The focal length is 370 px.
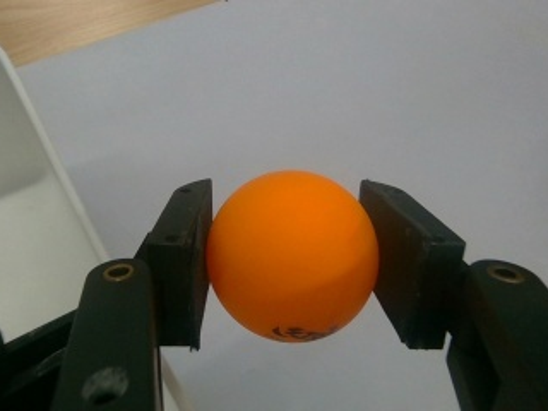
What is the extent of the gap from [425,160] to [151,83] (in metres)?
0.214

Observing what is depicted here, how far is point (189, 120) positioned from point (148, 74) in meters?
0.052

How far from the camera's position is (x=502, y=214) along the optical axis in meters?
0.284

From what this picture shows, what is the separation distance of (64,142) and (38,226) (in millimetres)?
63

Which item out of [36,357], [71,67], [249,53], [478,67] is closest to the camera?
[36,357]

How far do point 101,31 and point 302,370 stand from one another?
304 millimetres

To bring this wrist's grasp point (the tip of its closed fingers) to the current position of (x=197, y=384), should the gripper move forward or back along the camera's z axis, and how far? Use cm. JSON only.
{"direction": "forward", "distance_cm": 7.8}

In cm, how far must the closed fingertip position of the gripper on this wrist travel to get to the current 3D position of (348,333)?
13.5

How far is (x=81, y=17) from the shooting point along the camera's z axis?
1.004 ft

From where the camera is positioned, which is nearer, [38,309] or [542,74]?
[38,309]

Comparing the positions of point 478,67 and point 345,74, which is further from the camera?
point 478,67

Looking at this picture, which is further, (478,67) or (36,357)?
(478,67)

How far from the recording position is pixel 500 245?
0.271 meters

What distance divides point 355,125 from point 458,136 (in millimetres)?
88

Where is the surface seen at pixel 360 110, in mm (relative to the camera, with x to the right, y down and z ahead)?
(68, -75, 299)

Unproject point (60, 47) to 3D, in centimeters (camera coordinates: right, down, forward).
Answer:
(-17.3, -12.8, 28.8)

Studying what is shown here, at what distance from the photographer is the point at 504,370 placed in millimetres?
58

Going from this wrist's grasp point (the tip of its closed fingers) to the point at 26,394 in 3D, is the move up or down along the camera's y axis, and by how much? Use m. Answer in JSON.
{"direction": "down", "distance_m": 0.030}

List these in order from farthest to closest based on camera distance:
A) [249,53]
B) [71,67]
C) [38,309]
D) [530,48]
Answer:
[530,48] > [249,53] > [71,67] > [38,309]

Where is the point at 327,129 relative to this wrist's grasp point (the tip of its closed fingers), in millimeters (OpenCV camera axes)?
(38, -59, 171)

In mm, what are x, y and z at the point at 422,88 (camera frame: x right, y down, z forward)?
(125, -100, 325)

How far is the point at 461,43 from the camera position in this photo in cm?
36.3

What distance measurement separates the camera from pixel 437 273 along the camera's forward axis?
77 mm

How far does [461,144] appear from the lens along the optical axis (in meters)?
0.306

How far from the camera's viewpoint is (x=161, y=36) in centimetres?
29.0

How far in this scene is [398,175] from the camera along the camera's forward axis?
0.278 meters

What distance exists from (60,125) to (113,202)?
0.070 metres
